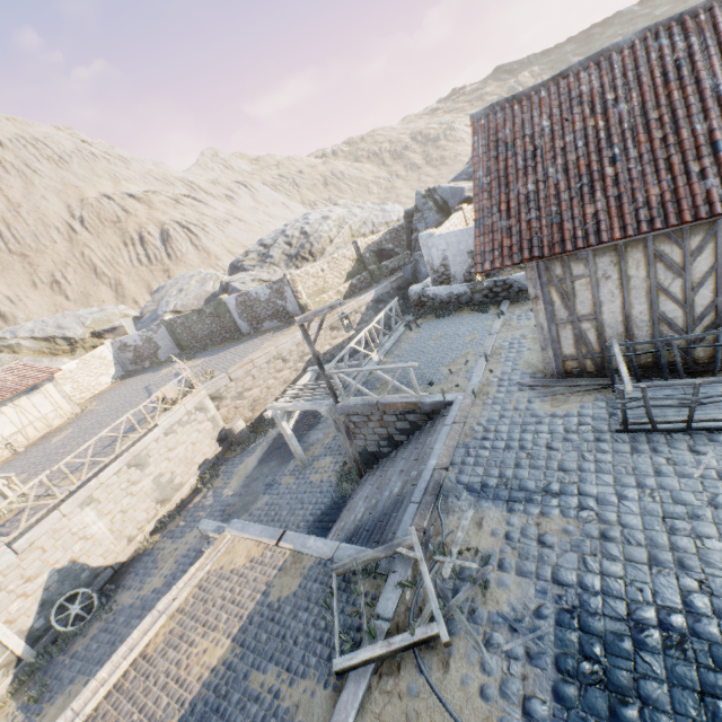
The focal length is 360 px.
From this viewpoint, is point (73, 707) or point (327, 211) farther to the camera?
point (327, 211)

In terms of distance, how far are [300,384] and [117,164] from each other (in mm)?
87986

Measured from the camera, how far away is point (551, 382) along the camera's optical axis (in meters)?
8.20

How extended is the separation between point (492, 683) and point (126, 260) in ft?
209

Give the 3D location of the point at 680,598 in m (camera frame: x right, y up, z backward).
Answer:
(3.58, -2.66, -4.04)

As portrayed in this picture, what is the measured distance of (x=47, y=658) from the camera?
1092 centimetres

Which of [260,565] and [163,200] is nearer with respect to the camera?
[260,565]

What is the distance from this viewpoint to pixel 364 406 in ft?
35.4

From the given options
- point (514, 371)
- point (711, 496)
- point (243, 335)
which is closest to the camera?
point (711, 496)

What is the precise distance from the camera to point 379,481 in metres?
10.3

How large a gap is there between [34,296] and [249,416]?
4822 centimetres

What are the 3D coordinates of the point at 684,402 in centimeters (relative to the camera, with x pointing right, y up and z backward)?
(563, -72, -629)

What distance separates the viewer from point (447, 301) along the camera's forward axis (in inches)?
604

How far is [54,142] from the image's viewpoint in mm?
71938

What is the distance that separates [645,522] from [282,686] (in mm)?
5337

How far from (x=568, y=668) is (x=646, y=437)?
397cm

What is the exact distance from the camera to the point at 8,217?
55.7 m

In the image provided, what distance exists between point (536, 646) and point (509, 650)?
0.30 m

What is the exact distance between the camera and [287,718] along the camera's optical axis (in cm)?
445

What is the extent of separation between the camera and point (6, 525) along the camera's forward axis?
496 inches

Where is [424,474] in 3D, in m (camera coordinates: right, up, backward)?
(1.27, -2.26, -7.21)

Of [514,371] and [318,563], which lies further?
[514,371]

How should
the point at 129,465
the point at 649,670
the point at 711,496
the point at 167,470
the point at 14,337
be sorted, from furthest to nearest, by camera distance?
the point at 14,337, the point at 167,470, the point at 129,465, the point at 711,496, the point at 649,670
